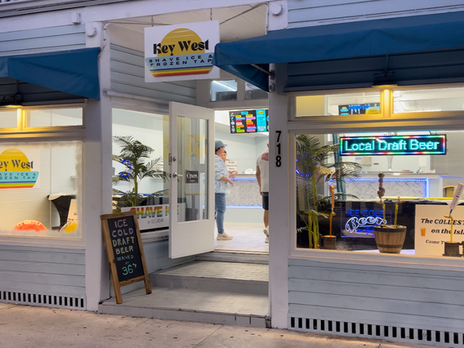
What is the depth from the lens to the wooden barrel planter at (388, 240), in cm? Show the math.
Edges: (374, 232), (406, 232)
True size parallel to the image plane ≈ 29.6 cm
Size in pixels = 406 - 374 = 32 px
Focal length ≈ 490 px
Distance from the camera = focal length * true size / size in pixels = 490 * 29.6 / 32 = 453.2 cm
